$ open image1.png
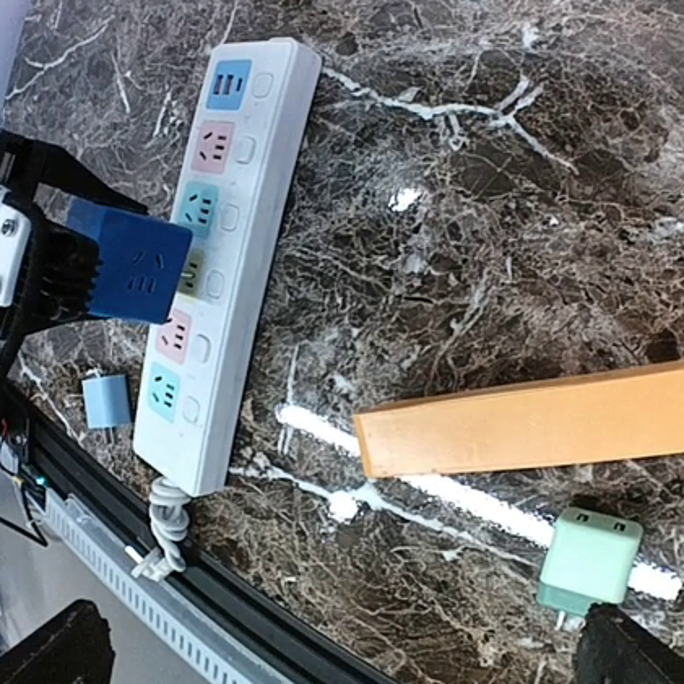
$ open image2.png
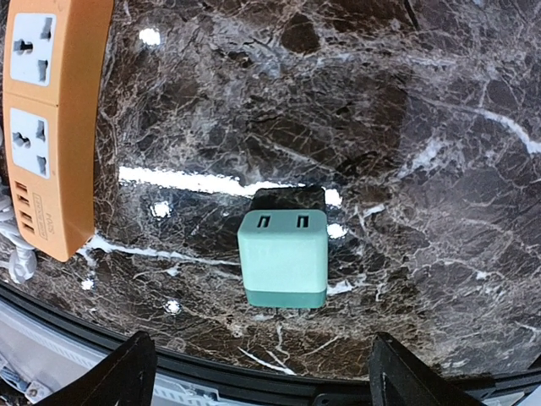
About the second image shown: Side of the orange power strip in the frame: left.
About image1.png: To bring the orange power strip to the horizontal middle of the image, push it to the left.
